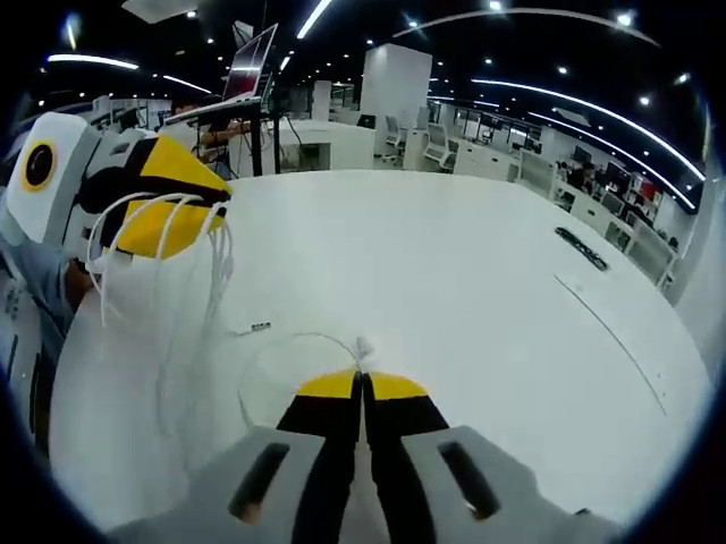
lens-to-pixel <414, 277> distance:
0.17 m.
depth at pixel <528, 355>:
0.12 m.
pixel <347, 153> distance from lens:
1.86 m.
pixel <359, 306> → pixel <196, 392> length:
0.10 m.
